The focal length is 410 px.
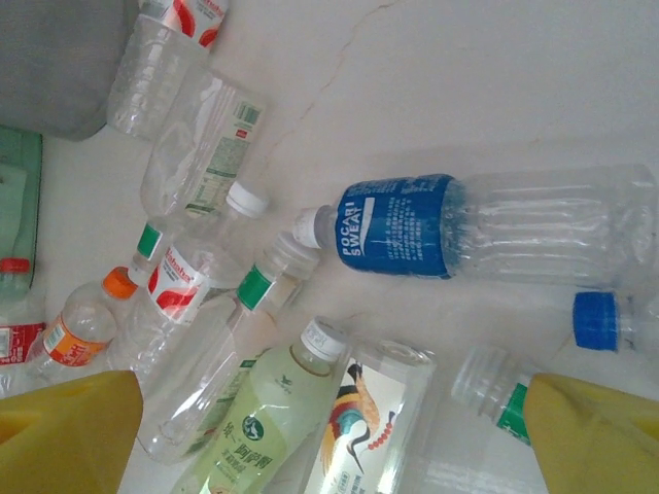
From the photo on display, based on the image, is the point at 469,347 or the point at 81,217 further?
the point at 81,217

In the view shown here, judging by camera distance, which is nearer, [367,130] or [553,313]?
[553,313]

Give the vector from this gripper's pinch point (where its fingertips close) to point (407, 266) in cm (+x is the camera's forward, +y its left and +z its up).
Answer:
(14.5, -4.6, 2.2)

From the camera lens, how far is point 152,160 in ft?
1.11

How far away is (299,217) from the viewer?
29.2 cm

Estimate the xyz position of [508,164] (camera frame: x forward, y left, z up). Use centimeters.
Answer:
(26.6, -11.9, 5.5)

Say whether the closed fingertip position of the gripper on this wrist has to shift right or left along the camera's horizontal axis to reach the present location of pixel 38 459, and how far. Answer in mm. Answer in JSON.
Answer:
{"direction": "left", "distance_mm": 47}

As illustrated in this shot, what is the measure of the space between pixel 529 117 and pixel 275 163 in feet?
0.67

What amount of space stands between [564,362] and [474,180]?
12.8cm

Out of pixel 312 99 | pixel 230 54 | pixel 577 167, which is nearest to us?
pixel 577 167

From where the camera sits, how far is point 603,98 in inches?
9.56

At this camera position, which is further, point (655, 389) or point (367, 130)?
point (367, 130)

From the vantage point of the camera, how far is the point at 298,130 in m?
0.35

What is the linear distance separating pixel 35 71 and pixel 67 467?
1.483ft

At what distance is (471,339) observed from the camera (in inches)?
10.61

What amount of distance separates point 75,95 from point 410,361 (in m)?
0.44

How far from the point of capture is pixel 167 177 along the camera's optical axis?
0.34m

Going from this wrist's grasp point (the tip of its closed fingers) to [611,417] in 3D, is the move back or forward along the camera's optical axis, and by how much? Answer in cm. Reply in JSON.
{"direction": "back", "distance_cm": 2.5}

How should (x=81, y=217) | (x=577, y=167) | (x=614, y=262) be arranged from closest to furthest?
(x=614, y=262) → (x=577, y=167) → (x=81, y=217)

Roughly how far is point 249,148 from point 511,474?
31.5 cm

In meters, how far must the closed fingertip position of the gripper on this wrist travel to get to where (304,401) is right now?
0.19

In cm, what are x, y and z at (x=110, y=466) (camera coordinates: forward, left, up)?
(8.4, 4.5, -4.6)

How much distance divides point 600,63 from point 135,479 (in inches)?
21.13

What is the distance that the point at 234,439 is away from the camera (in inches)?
11.05

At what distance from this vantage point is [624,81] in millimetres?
238

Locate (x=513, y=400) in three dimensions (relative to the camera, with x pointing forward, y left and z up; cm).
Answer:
(21.3, -9.8, -8.2)

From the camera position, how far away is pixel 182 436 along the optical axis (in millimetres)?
313
